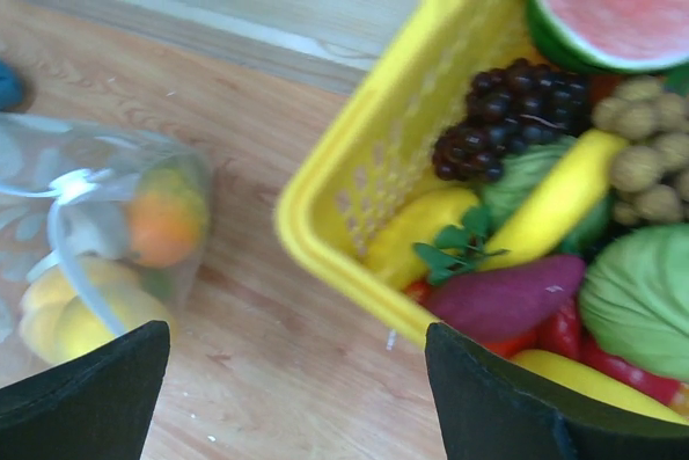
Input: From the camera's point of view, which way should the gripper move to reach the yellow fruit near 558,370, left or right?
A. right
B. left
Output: A
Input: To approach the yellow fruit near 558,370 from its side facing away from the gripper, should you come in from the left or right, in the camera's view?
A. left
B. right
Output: B
